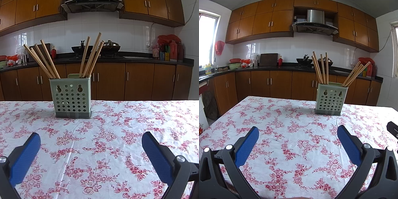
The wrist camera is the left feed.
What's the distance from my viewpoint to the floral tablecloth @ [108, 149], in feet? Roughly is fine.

1 foot.

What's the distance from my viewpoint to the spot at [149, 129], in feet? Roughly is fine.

1 foot.

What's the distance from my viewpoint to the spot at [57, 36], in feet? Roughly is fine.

6 feet.

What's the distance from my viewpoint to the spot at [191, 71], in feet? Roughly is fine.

5 feet.

